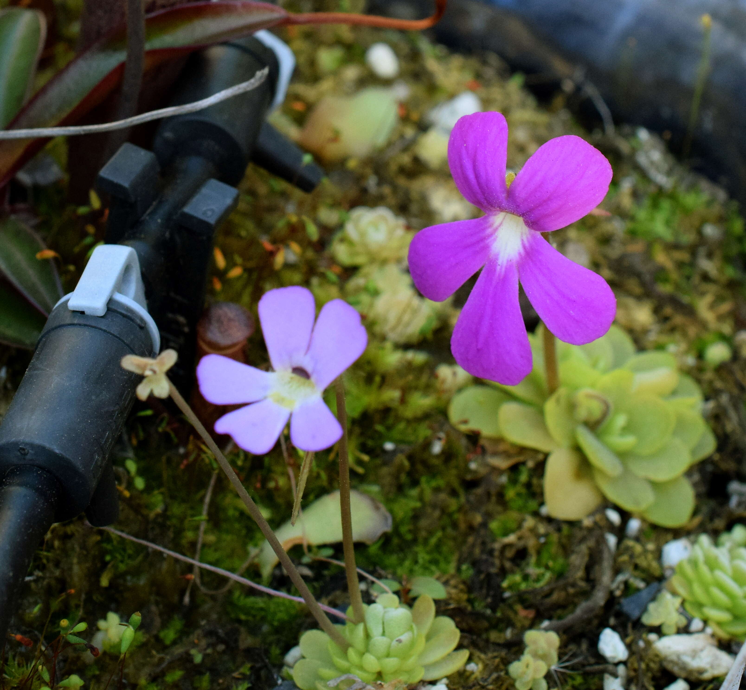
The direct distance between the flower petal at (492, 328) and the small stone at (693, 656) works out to 6.3 cm.
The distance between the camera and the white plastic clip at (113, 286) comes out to 13.3 cm.
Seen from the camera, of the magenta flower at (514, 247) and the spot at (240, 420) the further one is the magenta flower at (514, 247).
